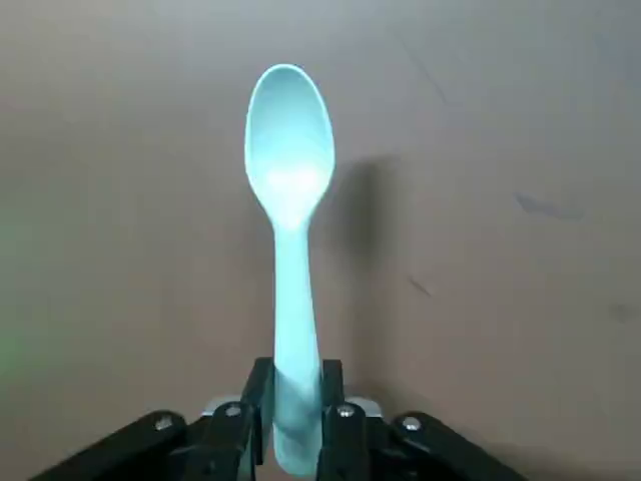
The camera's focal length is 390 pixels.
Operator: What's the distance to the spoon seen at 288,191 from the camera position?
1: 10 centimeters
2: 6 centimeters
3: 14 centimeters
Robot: 3
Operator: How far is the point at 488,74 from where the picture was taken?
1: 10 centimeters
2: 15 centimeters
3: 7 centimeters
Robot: 2
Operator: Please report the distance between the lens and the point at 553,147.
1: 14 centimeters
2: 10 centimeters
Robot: 1
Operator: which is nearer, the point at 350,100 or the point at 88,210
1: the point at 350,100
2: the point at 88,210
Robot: 1
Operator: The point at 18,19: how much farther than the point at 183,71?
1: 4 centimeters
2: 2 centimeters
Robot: 1
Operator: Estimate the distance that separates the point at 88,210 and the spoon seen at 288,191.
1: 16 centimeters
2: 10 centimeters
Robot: 1
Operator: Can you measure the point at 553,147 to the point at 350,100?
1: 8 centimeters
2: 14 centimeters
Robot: 1
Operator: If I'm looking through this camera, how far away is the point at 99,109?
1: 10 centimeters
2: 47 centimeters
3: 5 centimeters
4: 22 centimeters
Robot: 4
